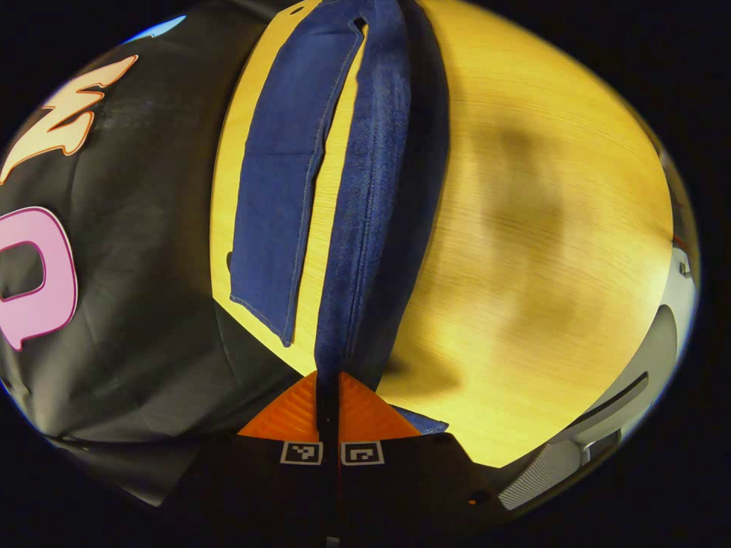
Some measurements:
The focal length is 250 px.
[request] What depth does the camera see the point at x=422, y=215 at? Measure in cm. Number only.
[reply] 18.9
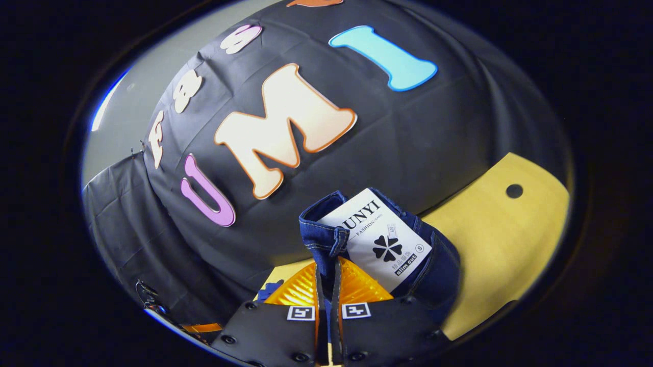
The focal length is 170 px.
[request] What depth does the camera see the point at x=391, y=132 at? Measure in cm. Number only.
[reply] 33.2
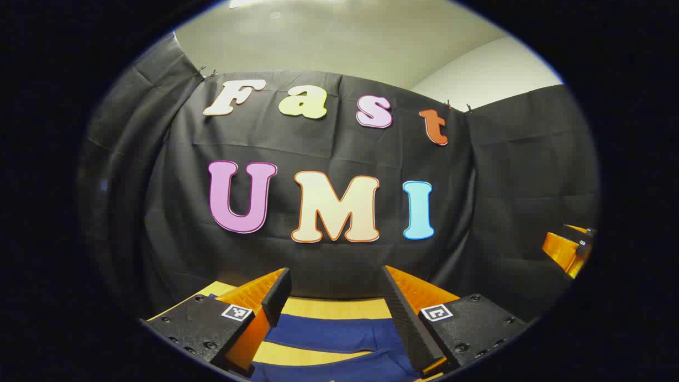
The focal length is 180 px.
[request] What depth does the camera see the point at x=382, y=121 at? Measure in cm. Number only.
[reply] 79.2
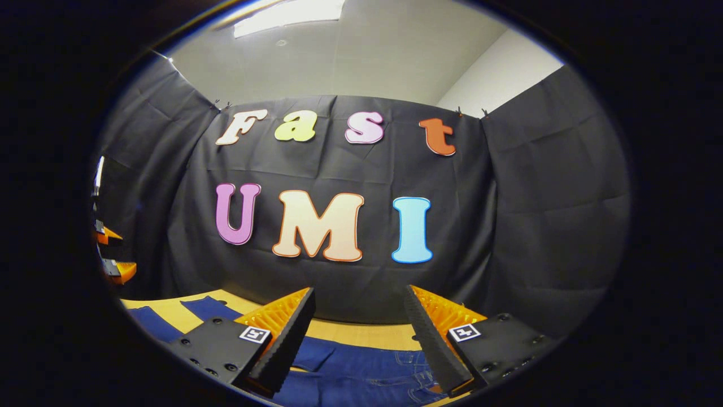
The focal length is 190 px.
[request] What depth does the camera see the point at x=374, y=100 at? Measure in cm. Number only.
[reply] 90.9
